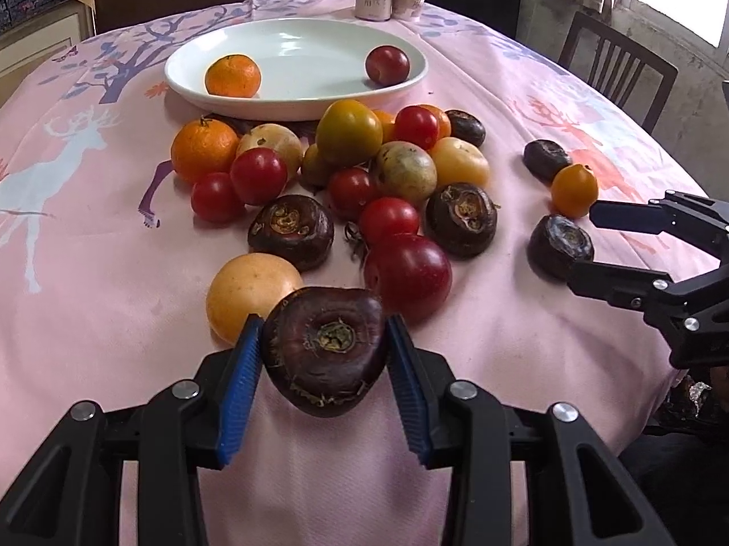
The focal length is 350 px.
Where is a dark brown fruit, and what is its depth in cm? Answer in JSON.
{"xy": [323, 357], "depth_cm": 10.2}
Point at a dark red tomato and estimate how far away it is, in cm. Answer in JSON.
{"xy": [406, 270], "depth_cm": 14.0}
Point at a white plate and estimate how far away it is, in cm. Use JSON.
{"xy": [310, 61], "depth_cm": 35.4}
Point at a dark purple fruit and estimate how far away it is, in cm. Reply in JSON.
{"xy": [459, 221], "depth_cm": 17.6}
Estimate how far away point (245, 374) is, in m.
0.089
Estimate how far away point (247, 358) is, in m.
0.094
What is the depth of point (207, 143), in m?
0.198
